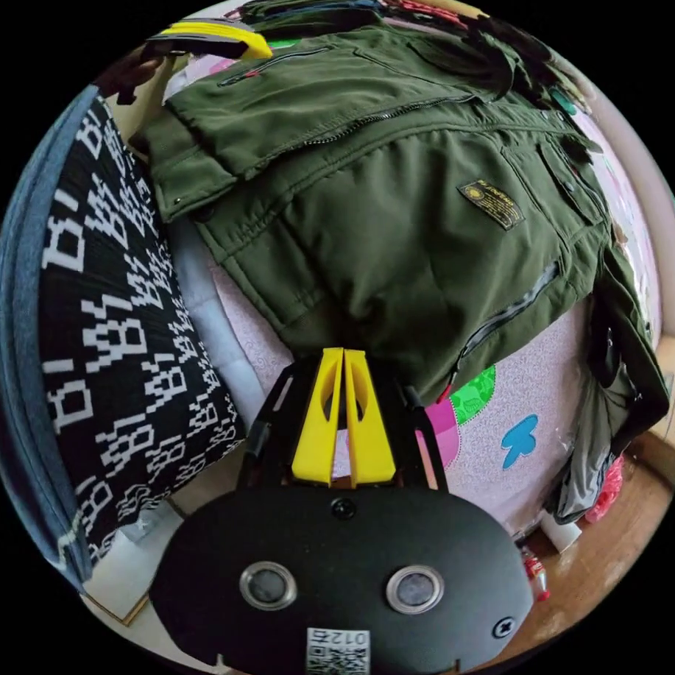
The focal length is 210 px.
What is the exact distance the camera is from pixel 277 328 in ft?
0.71

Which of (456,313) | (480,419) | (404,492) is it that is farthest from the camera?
(480,419)

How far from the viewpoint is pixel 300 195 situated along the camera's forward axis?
0.17m

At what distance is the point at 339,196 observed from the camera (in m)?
0.17

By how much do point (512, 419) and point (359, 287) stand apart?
343 mm

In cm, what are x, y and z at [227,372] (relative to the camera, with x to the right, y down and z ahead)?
(-13.4, 4.1, 22.8)

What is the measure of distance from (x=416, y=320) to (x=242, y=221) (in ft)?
0.67

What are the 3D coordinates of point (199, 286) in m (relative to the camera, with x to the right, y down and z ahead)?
(-0.169, -0.063, 0.215)

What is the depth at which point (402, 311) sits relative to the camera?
188mm

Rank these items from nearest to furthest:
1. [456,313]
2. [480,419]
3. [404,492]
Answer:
1. [404,492]
2. [456,313]
3. [480,419]

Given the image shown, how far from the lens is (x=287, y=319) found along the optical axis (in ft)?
0.70

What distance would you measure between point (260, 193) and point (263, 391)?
0.22 m

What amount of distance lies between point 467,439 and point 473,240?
0.934 ft

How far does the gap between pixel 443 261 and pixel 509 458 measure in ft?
1.26

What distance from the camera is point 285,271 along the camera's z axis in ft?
0.66

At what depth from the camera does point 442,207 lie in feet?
0.58

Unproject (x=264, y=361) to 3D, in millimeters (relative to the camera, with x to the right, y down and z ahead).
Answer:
(-87, 28, 236)

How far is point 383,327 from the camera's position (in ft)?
0.64

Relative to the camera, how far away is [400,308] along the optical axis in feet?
0.62

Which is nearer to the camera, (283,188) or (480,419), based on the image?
(283,188)

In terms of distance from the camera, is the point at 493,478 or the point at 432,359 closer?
the point at 432,359

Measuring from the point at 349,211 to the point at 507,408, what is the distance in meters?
0.37

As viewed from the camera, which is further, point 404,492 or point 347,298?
point 347,298
